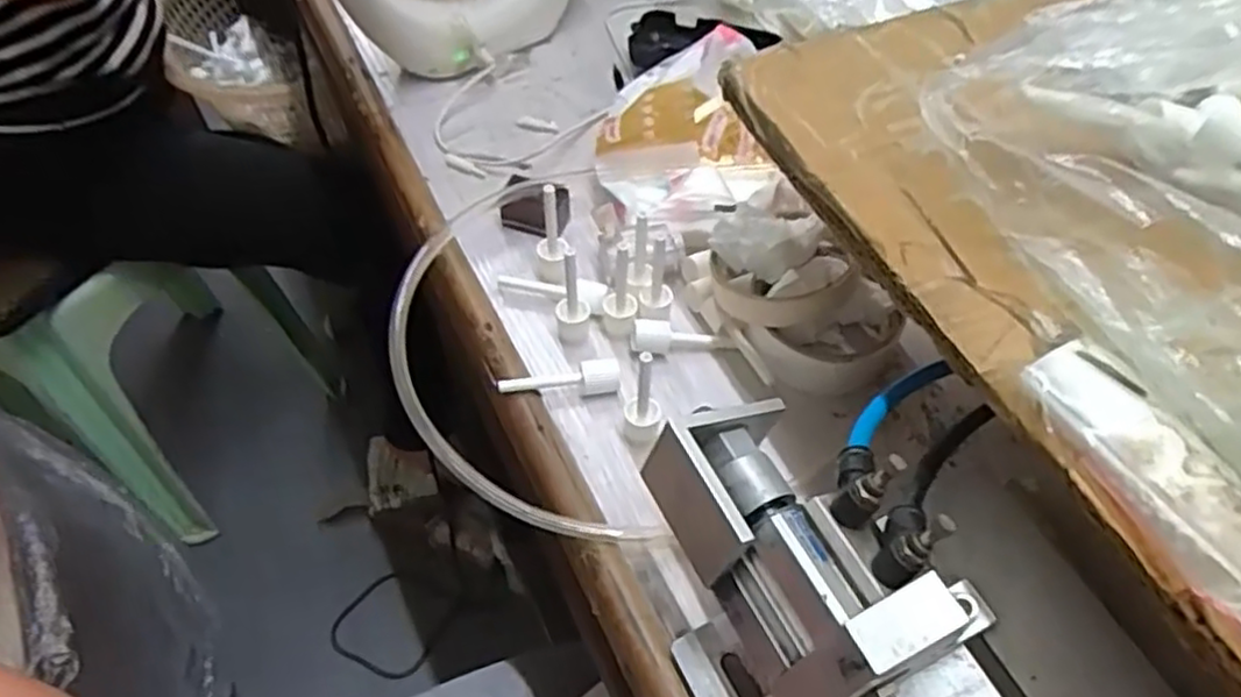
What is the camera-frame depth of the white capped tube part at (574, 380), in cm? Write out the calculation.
Opposite edges: (495, 386), (621, 376)
True size across the line of sight: about 6.9 cm
Apparent size = sqrt((621 - 495)^2 + (386 - 376)^2) = 126 px
Focal length: about 780 px
Distance from the camera = focal length * true size / apparent size = 780 * 6.9 / 126 = 42.7 cm
